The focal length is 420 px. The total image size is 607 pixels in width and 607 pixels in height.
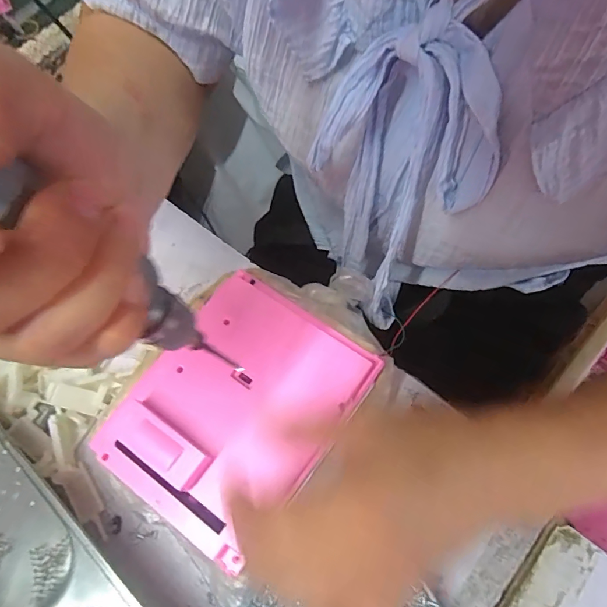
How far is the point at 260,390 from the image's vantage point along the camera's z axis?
269 mm

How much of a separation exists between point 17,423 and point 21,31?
46.3cm

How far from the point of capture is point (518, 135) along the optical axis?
206 millimetres

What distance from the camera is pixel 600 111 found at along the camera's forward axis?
7.09 inches

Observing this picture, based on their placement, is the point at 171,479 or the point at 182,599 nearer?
the point at 171,479

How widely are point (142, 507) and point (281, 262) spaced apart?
279 mm

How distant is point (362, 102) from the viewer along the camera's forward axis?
219 millimetres

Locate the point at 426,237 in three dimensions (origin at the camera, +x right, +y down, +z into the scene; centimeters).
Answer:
(8.5, -4.5, 29.2)

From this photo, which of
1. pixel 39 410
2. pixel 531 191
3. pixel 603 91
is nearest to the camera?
pixel 603 91

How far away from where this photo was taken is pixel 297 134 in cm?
29.6

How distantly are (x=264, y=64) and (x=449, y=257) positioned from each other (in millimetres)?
170

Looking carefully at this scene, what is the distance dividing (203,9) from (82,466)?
1.048ft

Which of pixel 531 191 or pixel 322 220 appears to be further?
pixel 322 220

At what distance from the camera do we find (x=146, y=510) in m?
0.275

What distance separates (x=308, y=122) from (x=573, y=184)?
159 mm

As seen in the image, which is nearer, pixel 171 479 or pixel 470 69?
pixel 470 69

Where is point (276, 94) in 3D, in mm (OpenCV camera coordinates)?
(-16, -134, 284)

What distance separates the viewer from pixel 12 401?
311mm

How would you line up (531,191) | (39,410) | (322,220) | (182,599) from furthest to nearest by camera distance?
(322,220) > (39,410) > (182,599) > (531,191)

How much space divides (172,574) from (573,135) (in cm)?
34.8

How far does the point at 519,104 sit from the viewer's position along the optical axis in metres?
0.198

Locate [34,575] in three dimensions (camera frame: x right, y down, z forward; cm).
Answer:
(-18.3, 18.6, 27.8)

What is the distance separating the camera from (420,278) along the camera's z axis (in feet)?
1.233
